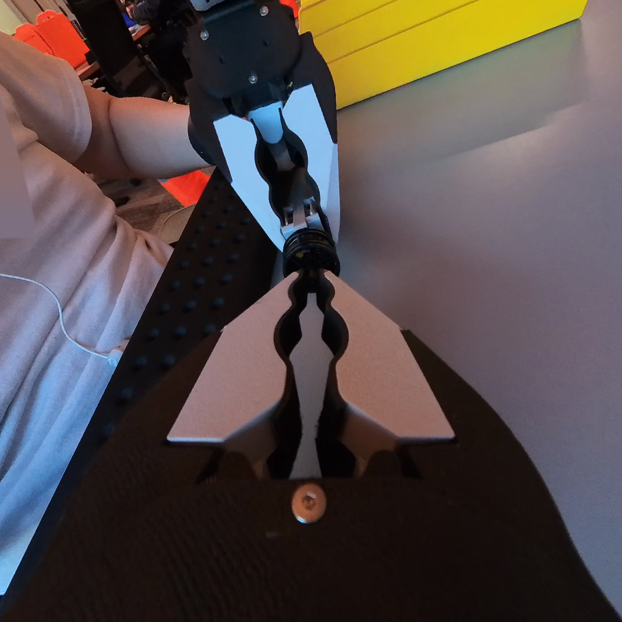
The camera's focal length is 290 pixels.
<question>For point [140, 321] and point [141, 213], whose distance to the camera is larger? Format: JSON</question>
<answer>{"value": "point [141, 213]"}</answer>
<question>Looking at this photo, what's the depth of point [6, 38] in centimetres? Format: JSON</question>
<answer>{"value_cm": 27.3}</answer>
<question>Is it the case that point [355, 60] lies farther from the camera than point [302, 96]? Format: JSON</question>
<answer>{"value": true}</answer>
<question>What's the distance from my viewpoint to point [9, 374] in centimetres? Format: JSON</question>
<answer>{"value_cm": 19.0}</answer>
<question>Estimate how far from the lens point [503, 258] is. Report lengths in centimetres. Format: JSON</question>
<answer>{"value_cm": 17.3}</answer>
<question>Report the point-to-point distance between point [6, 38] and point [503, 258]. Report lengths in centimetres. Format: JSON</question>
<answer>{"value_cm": 47.8}</answer>
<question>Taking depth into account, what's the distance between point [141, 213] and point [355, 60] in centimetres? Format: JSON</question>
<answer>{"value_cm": 218.3}</answer>
